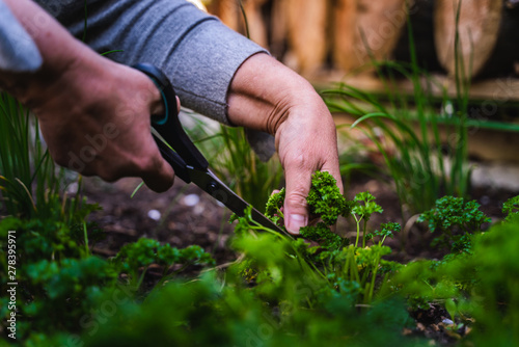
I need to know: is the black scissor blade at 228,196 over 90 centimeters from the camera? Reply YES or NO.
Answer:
NO
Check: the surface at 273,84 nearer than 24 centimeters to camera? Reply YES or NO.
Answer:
NO
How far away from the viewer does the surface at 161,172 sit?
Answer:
Around 44.7 centimeters
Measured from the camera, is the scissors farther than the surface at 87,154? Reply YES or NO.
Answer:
YES
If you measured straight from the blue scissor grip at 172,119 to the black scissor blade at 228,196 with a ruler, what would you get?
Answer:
Around 7.9 centimeters
